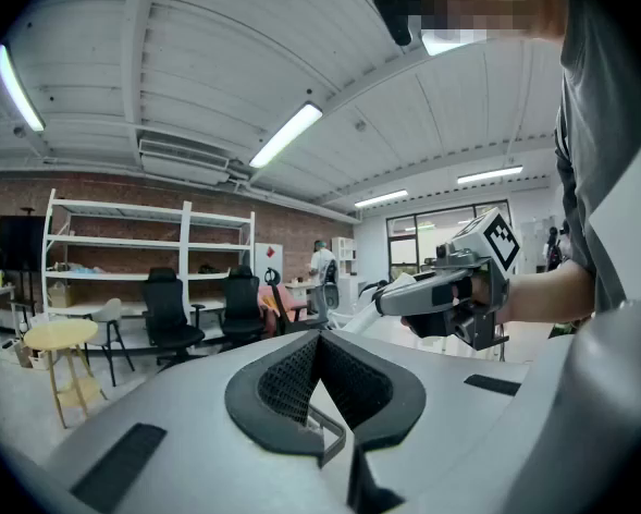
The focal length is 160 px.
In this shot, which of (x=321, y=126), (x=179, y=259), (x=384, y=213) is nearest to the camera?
(x=321, y=126)

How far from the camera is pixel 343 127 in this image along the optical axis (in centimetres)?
174.9

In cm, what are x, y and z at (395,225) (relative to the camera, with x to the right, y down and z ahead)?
(230.8, -94.1, 476.3)

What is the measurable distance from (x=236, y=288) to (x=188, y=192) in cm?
186.1

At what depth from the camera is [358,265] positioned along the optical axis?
5425 mm

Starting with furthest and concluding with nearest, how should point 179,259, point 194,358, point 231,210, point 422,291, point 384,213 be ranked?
1. point 384,213
2. point 231,210
3. point 179,259
4. point 194,358
5. point 422,291

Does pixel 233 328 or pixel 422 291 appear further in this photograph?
pixel 233 328

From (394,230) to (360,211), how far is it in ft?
4.001

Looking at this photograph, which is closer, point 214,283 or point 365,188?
point 214,283

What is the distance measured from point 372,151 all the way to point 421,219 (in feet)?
9.714

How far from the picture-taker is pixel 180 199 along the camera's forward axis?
2.098m

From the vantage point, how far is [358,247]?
17.755ft

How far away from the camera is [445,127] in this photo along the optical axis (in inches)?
59.43

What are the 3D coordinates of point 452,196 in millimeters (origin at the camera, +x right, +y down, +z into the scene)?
(3354, -1501, 3399)

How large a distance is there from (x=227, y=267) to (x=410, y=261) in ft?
15.327

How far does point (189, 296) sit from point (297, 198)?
3.215 metres

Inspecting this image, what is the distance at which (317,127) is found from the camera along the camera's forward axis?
5.712ft

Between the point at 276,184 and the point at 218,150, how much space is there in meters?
1.456

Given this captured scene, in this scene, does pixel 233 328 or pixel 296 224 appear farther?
pixel 296 224

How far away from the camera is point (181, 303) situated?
1574 mm

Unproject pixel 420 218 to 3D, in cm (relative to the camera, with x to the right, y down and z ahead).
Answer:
(288.4, -109.2, 426.3)

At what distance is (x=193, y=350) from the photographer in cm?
167.4

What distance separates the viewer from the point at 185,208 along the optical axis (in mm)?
1729
